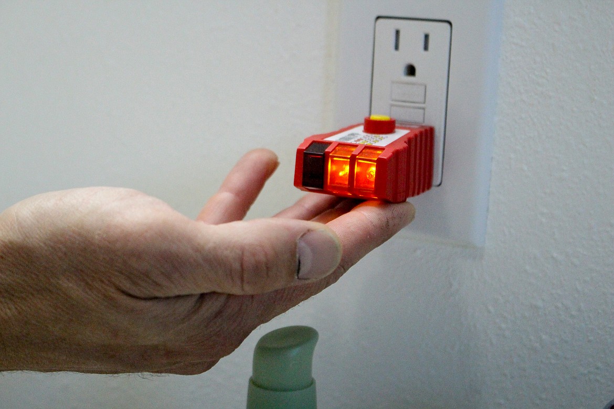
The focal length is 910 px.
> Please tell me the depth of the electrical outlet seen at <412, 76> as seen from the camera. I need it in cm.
38.4 cm
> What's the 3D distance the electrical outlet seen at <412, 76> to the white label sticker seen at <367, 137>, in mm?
52 mm
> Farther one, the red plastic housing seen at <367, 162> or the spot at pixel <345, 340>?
the spot at pixel <345, 340>
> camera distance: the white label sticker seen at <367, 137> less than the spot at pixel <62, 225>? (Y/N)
N
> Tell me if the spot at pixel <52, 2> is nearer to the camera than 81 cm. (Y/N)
Y
